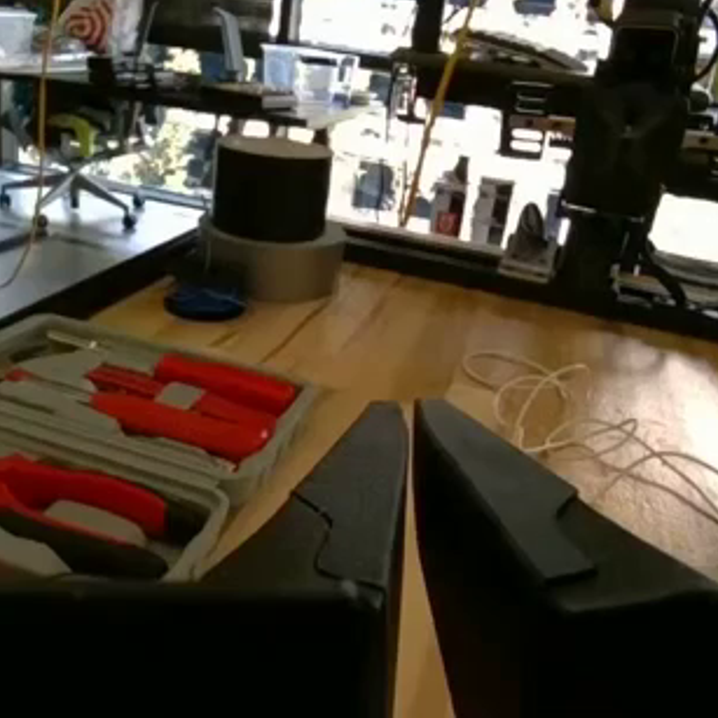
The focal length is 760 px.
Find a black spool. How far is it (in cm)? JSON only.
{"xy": [270, 169], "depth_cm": 63.7}
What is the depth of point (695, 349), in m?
0.693
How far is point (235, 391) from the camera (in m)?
0.462
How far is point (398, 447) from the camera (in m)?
0.083
